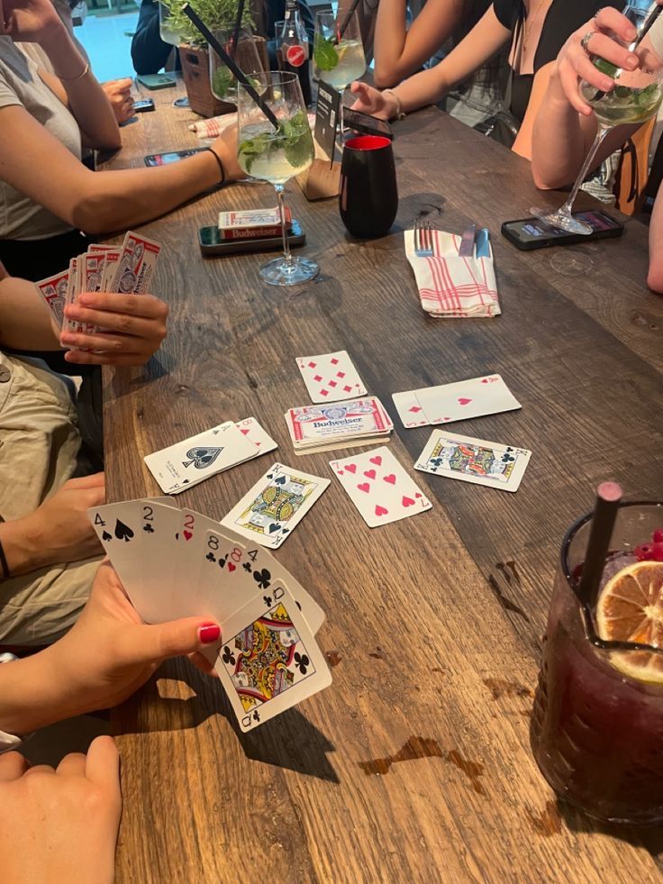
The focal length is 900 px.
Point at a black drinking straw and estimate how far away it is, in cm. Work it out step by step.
Pixel: (599, 541)
Edge pixels: (586, 604), (611, 482)
Span in pixels = √((611 − 586)² + (604 − 482)²) = 125 px
True span ≈ 5.6 cm
Distance = focal length × true span / span in pixels = 900 × 5.6 / 125 = 40.3 cm
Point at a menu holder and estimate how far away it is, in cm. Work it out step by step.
Pixel: (324, 148)
Edge pixels: (319, 198), (330, 86)
Span in pixels = √((330 − 319)² + (198 − 86)²) = 113 px
True span ≈ 13.4 cm
Distance = focal length × true span / span in pixels = 900 × 13.4 / 113 = 106.7 cm
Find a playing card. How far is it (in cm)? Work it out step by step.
Pixel: (269, 658)
Edge pixels: (262, 723), (278, 584)
Span in pixels = √((278 − 262)² + (723 − 584)²) = 140 px
True span ≈ 7.6 cm
Distance = focal length × true span / span in pixels = 900 × 7.6 / 140 = 48.9 cm
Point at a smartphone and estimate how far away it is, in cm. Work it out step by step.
Pixel: (556, 236)
Edge pixels: (503, 235), (623, 225)
Span in pixels = √((623 − 503)² + (235 − 225)²) = 120 px
True span ≈ 12.4 cm
Distance = focal length × true span / span in pixels = 900 × 12.4 / 120 = 93.0 cm
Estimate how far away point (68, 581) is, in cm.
77.9
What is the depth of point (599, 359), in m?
0.75
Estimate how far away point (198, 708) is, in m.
0.53
